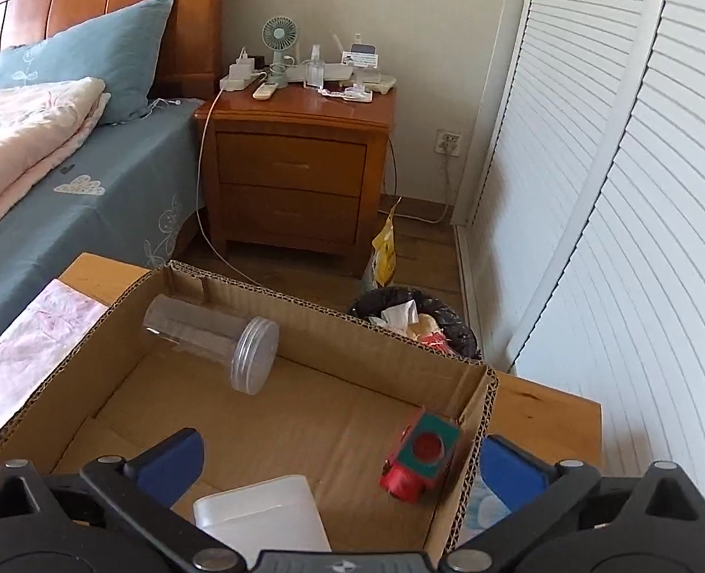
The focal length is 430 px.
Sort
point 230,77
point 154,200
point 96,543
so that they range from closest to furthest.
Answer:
point 96,543 → point 154,200 → point 230,77

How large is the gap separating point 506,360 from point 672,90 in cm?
62.5

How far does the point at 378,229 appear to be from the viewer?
126.8 centimetres

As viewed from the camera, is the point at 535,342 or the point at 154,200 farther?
the point at 154,200

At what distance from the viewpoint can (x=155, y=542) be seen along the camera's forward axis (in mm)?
55

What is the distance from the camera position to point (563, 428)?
30.9cm

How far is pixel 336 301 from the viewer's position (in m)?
1.179

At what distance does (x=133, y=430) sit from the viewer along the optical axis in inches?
10.31

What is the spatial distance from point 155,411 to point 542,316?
0.626m

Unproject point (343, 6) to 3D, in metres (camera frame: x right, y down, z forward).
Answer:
(-0.023, -0.835, 1.081)

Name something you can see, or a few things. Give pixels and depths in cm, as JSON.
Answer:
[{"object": "bin", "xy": [414, 319], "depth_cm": 78.9}, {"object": "white container", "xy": [261, 510], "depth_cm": 18.8}, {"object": "wooden nightstand", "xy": [301, 171], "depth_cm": 104.9}]

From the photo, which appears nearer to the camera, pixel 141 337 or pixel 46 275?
pixel 141 337

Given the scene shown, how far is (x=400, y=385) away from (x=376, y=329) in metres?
0.050

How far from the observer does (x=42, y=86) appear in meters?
0.836

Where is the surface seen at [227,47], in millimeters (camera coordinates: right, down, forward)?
(-376, -751, 1151)

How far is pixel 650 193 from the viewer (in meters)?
0.406

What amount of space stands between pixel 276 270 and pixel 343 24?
0.776m

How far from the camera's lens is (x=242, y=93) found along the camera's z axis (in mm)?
1043
